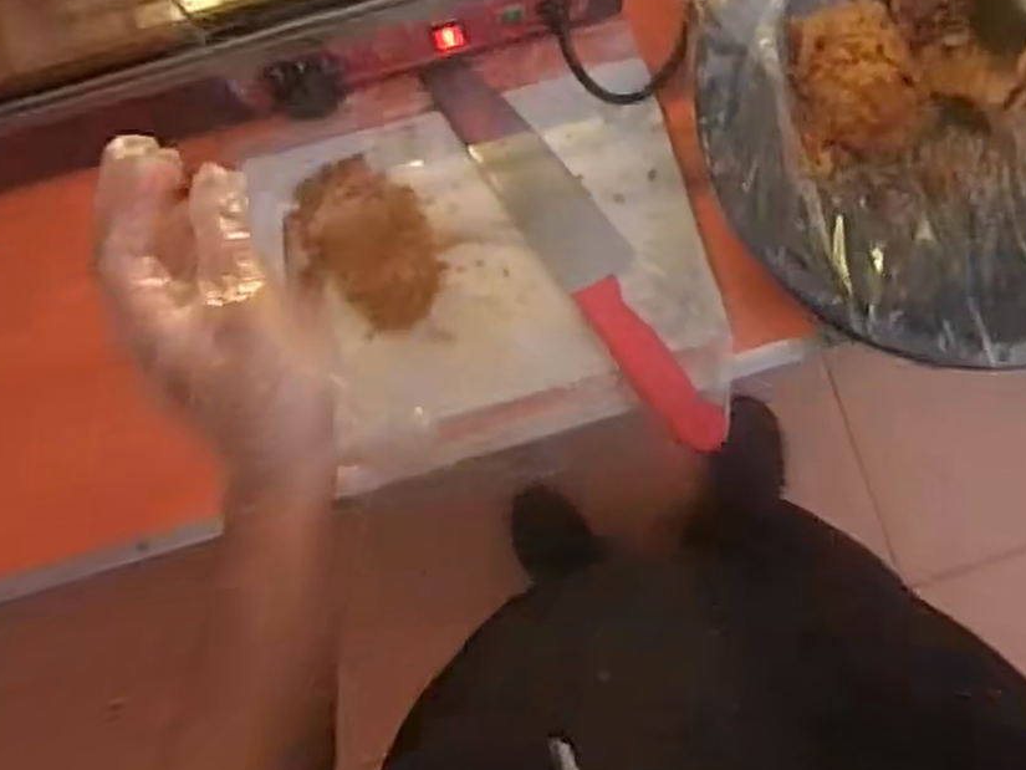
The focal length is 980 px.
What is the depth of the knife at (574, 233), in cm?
66.9
